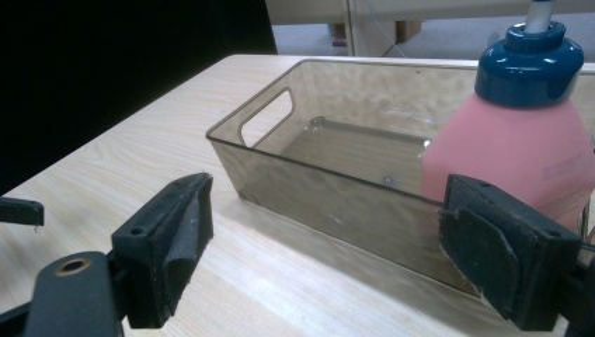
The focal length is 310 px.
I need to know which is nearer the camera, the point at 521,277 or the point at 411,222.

That's the point at 521,277.

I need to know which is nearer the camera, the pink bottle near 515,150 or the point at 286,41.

That's the pink bottle near 515,150.

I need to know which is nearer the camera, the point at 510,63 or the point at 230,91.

That's the point at 510,63.

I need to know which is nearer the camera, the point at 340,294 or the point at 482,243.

That's the point at 482,243.

